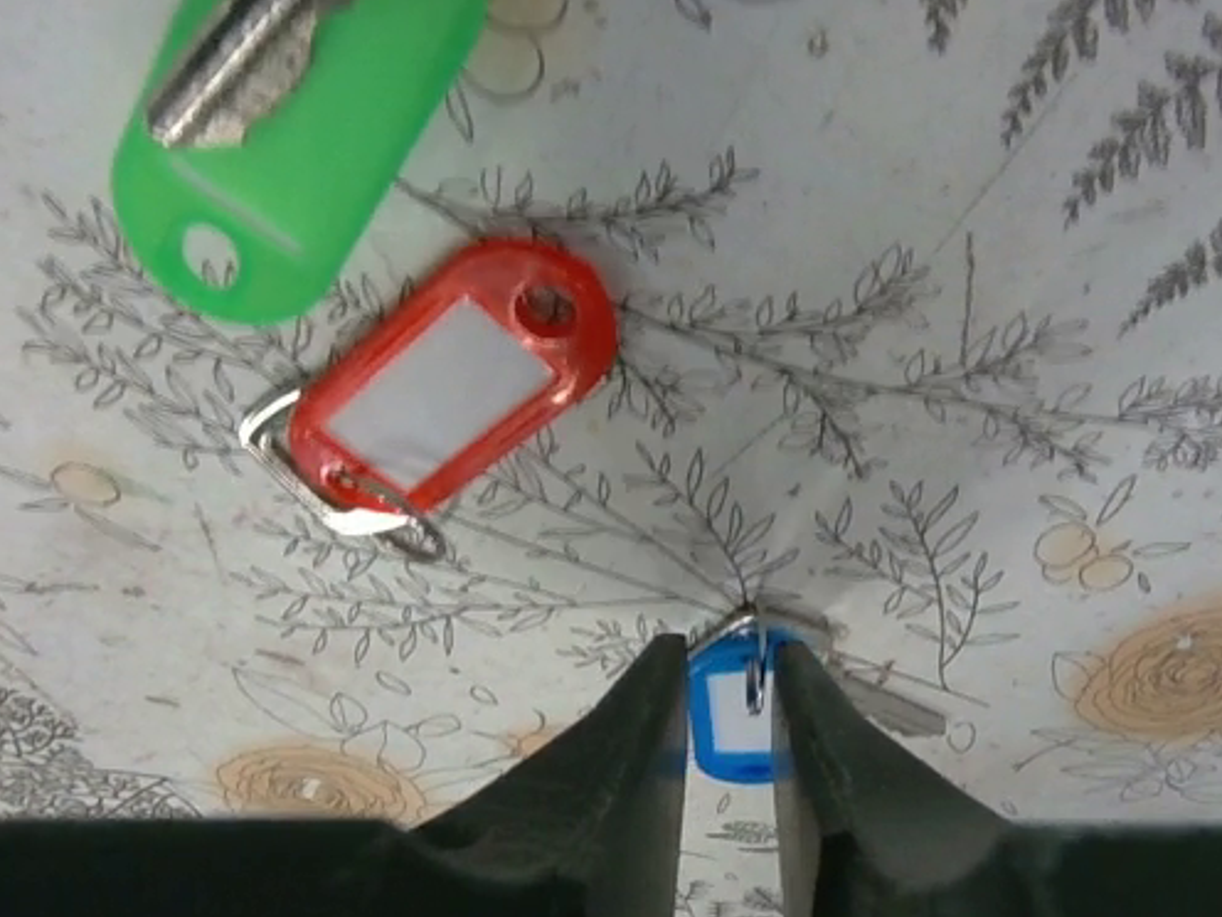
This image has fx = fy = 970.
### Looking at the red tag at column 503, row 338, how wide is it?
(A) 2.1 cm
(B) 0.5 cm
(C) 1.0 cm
(A)

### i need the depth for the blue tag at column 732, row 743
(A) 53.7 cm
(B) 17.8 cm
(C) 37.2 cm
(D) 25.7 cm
(B)

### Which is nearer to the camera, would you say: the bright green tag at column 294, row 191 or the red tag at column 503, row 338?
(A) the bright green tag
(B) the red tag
(A)

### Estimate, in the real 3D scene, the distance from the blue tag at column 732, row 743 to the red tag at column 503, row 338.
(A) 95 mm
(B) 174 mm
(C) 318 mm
(A)

